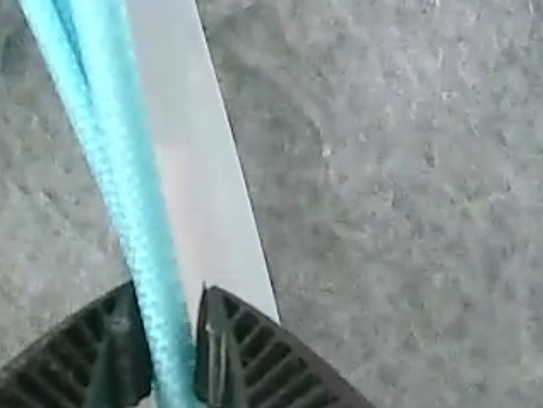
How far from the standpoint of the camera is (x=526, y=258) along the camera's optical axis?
0.275 meters

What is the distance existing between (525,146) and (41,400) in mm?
218

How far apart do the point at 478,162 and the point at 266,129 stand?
0.077m

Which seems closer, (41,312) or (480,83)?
(41,312)

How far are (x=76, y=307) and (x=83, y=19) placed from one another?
0.418 feet

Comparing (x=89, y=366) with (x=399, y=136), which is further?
(x=399, y=136)

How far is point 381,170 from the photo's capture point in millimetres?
260

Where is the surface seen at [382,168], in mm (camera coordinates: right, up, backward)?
(37, 12, -260)

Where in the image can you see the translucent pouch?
(190, 148)

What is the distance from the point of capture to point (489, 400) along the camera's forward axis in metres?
0.270

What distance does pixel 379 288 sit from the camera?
26.0 cm

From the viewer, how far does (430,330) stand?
265 mm

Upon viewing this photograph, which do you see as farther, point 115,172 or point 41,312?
point 41,312

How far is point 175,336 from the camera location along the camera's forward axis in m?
0.124

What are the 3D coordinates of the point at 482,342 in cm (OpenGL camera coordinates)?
(7.2, -4.7, -27.0)

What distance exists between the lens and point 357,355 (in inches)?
10.12

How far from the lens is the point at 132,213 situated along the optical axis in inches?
4.84

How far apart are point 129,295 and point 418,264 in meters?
0.156
